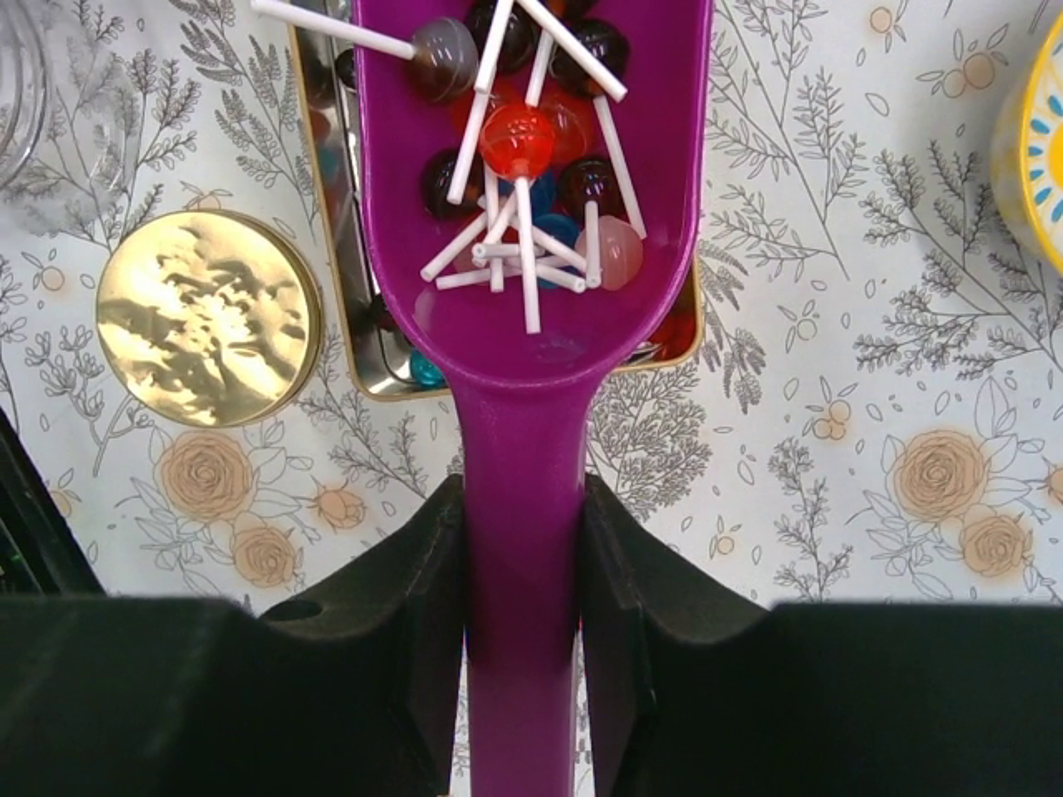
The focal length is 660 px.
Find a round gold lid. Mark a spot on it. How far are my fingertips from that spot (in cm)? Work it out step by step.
Where the fingertips would meet: pixel (526, 490), depth: about 14.9 cm
Round gold lid: pixel (208, 306), depth: about 24.6 cm
Ahead = object depth - fingertip depth = 24.6 - 14.9 = 9.7 cm
Right of the fingertips: about -12.1 cm
Down from the fingertips: about -5.7 cm
Straight-line distance = sqrt(ahead^2 + right^2 + down^2) = sqrt(9.7^2 + (-12.1)^2 + (-5.7)^2) = 16.5 cm
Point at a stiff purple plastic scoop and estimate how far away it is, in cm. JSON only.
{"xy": [522, 386], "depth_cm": 10.7}
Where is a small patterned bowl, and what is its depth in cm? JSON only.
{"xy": [1027, 133], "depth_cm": 19.4}
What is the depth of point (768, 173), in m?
0.249
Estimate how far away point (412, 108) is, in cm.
11.8
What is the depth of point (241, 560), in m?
0.274
